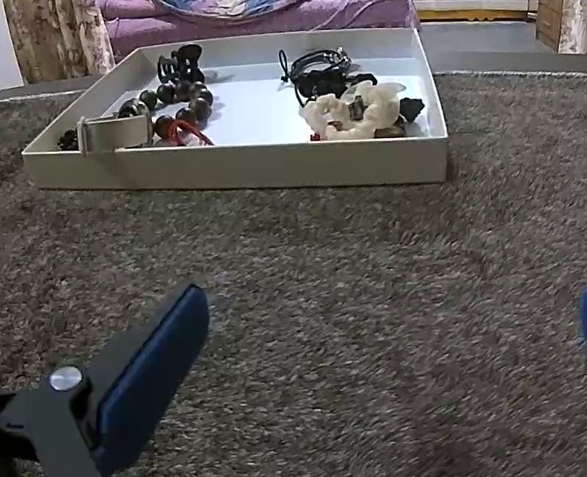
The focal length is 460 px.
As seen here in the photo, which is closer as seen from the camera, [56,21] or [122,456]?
[122,456]

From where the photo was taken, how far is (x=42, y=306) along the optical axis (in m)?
0.25

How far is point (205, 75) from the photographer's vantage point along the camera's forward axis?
48.3cm

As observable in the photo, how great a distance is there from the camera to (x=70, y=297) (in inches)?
9.81

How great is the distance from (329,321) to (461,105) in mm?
248

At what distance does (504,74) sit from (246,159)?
287 mm

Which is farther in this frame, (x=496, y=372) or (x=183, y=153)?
(x=183, y=153)

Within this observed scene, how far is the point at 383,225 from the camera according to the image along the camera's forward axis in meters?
0.26

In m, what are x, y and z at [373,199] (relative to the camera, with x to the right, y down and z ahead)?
(0.050, -0.024, 0.282)

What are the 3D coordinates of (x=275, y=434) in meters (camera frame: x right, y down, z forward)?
(-0.010, 0.080, 0.175)

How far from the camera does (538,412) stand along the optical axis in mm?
158

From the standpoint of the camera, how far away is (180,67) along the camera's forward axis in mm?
440

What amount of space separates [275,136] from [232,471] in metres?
0.26

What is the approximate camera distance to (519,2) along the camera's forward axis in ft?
9.87

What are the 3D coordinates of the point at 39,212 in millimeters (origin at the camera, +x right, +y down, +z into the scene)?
(-202, -10, 321)

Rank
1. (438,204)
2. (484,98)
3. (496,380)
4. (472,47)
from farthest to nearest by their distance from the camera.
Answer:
(472,47) → (484,98) → (438,204) → (496,380)

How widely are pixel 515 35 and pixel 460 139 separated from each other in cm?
319.3

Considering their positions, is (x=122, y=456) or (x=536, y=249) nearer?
(x=122, y=456)

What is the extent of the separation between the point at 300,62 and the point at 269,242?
0.885ft

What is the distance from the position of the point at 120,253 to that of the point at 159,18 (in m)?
2.28

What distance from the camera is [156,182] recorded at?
1.045 feet

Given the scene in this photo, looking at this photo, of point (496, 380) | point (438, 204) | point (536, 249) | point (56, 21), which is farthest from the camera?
point (56, 21)

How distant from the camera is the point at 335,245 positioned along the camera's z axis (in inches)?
10.10
